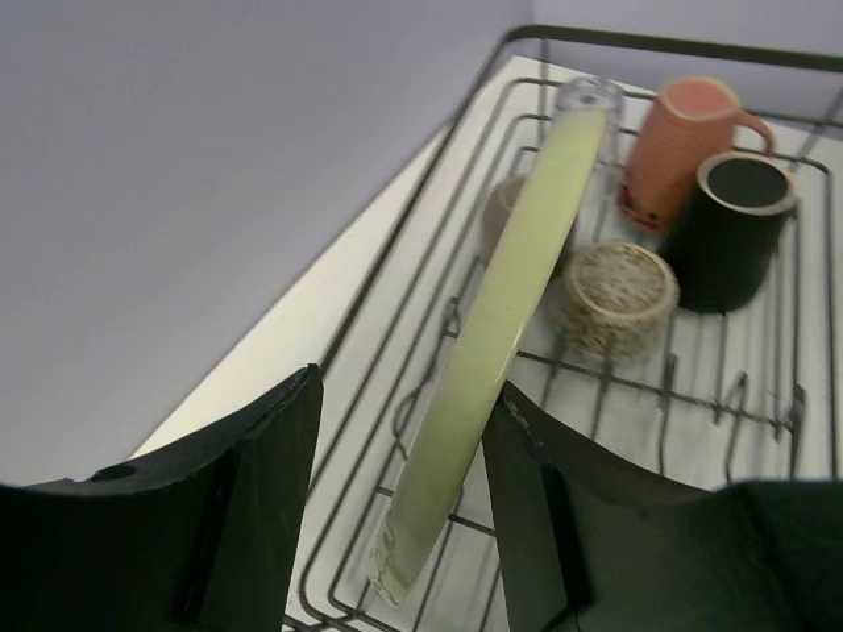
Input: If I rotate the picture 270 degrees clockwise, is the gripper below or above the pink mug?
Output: Below.
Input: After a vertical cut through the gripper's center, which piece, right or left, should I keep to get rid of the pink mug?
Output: Left.
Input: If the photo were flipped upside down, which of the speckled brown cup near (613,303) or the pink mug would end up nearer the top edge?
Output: The speckled brown cup.
